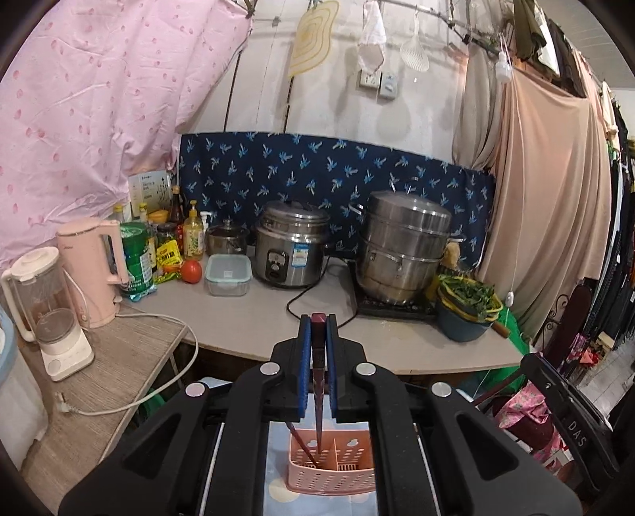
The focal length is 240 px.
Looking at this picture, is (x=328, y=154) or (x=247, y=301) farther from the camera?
(x=328, y=154)

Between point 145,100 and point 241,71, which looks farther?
point 241,71

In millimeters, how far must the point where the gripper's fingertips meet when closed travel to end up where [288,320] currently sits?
556

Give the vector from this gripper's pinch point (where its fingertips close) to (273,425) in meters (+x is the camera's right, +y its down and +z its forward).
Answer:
(-0.086, 0.292, 0.257)

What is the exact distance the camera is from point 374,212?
0.699m

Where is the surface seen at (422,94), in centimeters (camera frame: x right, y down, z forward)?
(49.5, -77.6, 89.7)

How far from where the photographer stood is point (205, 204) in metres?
1.027

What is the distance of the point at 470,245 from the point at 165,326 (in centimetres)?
114.2

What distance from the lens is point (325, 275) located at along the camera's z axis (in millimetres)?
966

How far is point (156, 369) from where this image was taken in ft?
1.209

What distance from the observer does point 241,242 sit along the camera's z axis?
36.80 inches

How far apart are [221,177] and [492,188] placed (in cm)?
123.5

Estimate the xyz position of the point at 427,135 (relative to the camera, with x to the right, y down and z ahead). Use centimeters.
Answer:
(52.0, -58.1, 97.2)

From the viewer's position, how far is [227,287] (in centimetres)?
69.2

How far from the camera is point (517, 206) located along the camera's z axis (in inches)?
30.58

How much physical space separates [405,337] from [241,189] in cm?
86.0

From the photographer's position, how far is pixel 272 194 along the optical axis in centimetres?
98.7

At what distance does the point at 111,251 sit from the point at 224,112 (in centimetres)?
84.0

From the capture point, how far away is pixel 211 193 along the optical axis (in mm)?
1007

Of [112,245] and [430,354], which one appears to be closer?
[112,245]

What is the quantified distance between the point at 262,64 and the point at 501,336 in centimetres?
153.6

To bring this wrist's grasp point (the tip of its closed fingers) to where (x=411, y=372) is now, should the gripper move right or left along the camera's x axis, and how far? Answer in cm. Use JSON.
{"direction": "right", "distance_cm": 23.8}

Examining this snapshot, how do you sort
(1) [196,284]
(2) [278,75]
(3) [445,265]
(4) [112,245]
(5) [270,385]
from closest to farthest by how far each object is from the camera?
(5) [270,385] < (4) [112,245] < (1) [196,284] < (3) [445,265] < (2) [278,75]

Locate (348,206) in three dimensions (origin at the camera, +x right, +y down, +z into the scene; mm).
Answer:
(126, -212, 990)

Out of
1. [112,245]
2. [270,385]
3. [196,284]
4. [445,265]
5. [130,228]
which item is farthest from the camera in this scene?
[445,265]

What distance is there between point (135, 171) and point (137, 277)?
459mm

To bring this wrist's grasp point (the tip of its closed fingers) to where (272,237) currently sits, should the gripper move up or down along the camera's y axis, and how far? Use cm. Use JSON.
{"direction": "up", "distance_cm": 9.5}
